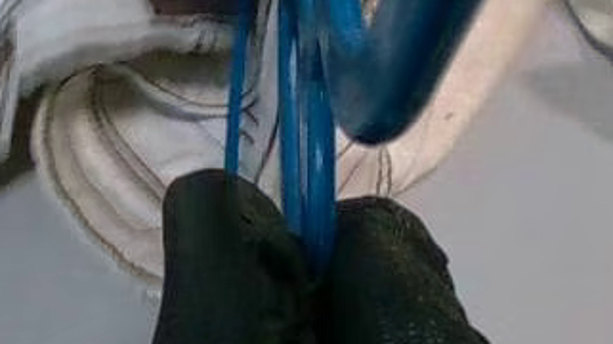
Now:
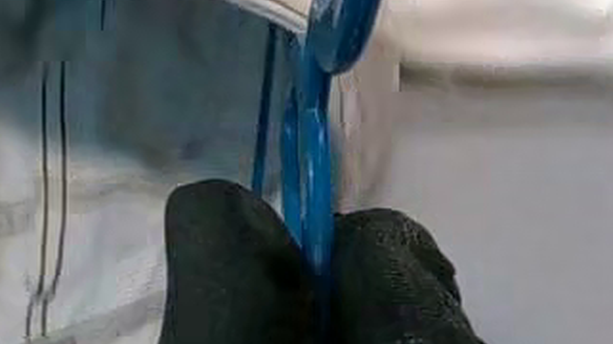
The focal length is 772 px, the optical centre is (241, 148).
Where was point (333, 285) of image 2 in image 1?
on the gripper
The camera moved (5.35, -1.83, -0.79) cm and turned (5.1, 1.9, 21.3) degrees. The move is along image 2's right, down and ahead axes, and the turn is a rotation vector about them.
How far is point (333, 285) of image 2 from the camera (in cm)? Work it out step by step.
In image 1: it moves with the camera, so can't triangulate
Depth ≈ 7.9 cm
